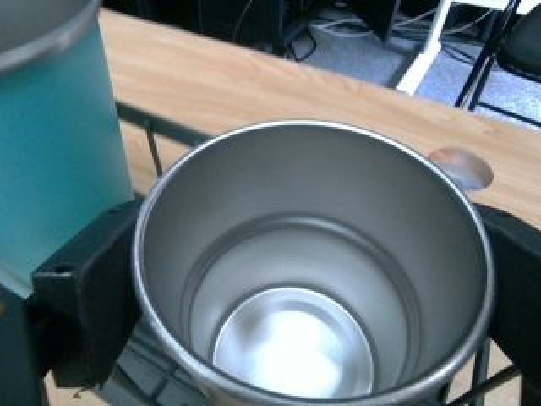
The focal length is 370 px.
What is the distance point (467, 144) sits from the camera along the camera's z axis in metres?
0.311

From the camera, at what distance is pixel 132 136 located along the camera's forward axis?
30.9 cm

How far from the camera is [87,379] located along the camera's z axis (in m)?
0.063

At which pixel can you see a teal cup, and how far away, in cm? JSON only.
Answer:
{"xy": [5, 153], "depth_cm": 9.0}

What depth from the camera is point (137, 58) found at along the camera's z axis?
1.305ft

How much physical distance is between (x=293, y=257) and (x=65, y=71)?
0.282ft

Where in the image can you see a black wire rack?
(158, 127)

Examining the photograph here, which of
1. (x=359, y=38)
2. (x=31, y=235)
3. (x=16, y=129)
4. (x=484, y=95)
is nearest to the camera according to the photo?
(x=16, y=129)

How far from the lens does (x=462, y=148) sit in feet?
1.011

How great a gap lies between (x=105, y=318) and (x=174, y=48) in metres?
0.407

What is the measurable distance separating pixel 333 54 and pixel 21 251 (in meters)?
1.745

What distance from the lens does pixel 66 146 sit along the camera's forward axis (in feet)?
0.339

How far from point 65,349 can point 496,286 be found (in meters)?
0.081

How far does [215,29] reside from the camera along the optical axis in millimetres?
1510

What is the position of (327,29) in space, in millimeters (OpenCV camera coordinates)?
(282, -867, 1837)

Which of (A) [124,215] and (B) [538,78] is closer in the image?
(A) [124,215]

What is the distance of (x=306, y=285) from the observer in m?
0.128

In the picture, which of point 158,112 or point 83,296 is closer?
point 83,296

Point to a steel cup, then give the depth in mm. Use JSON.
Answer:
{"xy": [310, 279], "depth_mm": 127}

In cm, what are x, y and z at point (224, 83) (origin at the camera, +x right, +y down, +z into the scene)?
(-4.7, -11.9, 36.7)
